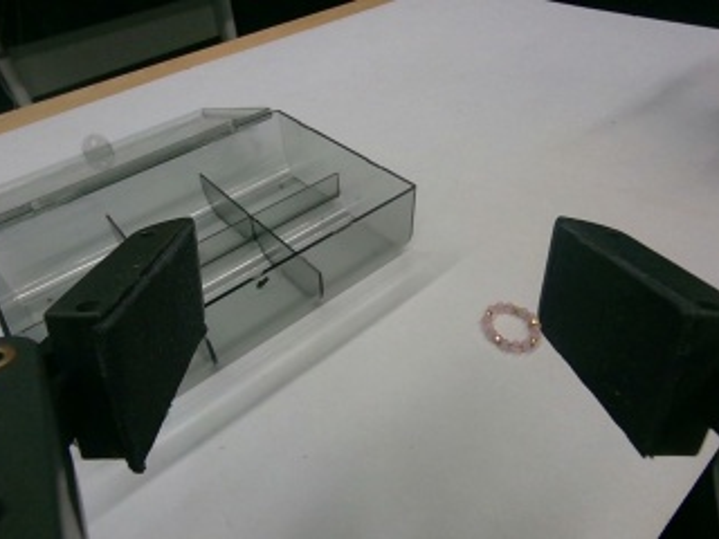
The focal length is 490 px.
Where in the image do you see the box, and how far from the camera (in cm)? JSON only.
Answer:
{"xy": [234, 241], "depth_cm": 27.5}

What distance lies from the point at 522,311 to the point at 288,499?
137mm

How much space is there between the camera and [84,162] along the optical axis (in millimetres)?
349

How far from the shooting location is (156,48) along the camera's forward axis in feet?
5.513

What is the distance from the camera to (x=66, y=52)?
1483 mm

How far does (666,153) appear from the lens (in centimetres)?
33.6

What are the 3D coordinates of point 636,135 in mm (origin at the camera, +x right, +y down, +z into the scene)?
(199, -96, 356)

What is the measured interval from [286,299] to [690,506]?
0.171 metres

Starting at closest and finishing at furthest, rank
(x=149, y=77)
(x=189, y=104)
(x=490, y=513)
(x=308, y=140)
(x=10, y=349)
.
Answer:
(x=10, y=349) < (x=490, y=513) < (x=308, y=140) < (x=189, y=104) < (x=149, y=77)

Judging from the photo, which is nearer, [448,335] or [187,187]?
[448,335]

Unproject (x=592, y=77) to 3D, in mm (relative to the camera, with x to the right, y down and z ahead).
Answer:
(203, -168, 433)

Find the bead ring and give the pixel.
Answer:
(508, 329)

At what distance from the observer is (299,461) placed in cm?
18.7

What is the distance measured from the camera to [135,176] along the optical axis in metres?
0.269

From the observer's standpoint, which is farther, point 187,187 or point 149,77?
point 149,77

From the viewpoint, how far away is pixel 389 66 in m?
0.473

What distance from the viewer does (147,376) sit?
79mm

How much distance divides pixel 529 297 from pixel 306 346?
112 mm

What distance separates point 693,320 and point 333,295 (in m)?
0.187
